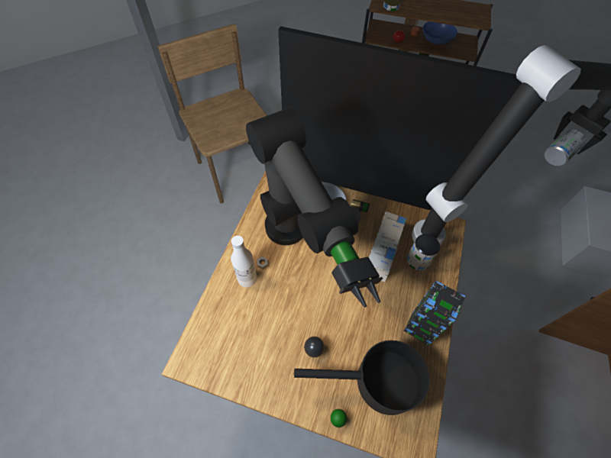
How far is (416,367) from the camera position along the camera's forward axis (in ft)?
3.33

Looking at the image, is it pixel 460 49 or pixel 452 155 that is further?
pixel 460 49

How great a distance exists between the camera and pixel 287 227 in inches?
47.40

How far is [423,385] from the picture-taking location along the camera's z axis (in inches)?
38.24

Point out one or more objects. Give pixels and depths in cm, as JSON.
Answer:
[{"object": "can", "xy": [564, 147], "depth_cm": 119.1}, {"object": "bottle", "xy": [243, 263], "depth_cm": 104.3}, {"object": "ball", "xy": [338, 417], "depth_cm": 94.0}, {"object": "battery", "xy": [360, 205], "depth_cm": 130.0}]

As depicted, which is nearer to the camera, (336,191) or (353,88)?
(353,88)

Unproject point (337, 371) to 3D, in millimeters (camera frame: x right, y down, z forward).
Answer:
(80, 352, 940)

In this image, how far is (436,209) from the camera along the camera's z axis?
3.603 feet

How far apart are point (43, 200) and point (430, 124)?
238.0cm

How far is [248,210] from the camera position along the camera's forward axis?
132.0 centimetres

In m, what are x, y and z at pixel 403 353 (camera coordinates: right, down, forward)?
(0.267, 0.340, 1.037)

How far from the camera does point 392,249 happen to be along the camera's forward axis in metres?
1.16

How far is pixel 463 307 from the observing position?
6.834 feet

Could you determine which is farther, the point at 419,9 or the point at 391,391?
the point at 419,9

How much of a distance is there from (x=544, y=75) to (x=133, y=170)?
2.43m

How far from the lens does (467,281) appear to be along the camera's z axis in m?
2.17

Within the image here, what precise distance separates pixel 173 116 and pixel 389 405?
7.317 ft

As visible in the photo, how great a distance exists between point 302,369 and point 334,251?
299 mm
